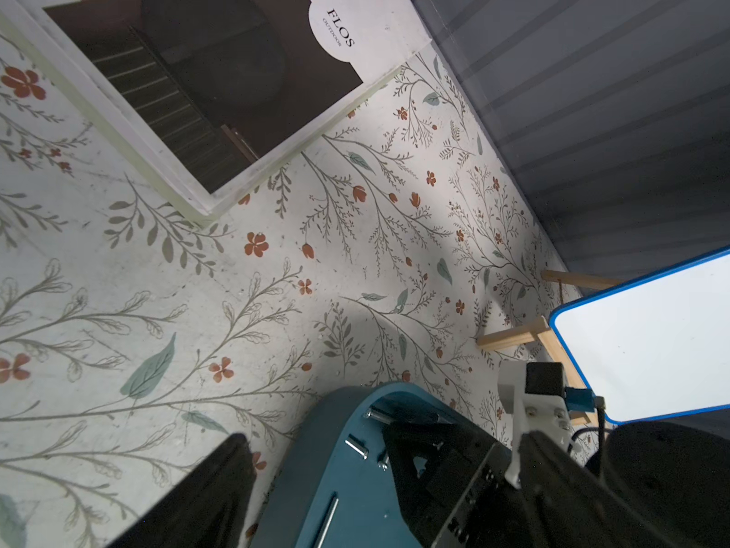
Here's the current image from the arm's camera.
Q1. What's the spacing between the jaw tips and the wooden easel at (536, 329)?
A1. Right now, the wooden easel at (536, 329) is 267 millimetres from the gripper tips.

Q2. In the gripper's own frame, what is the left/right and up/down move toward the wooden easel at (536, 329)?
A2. To line the gripper up with the wooden easel at (536, 329) in its own frame, it should move 157 millimetres right and 101 millimetres down.

